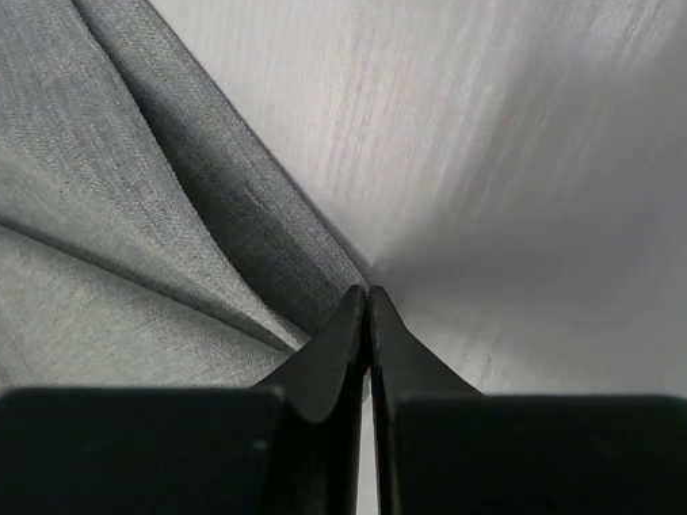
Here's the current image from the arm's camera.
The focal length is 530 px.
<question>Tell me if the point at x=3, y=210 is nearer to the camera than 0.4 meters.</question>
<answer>Yes.</answer>
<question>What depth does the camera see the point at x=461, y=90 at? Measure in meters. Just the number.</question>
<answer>0.116</answer>
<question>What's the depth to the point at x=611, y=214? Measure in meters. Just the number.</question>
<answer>0.110</answer>
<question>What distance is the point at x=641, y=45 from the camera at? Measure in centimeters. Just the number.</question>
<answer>9.4</answer>
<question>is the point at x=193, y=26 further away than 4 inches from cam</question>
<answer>Yes.</answer>
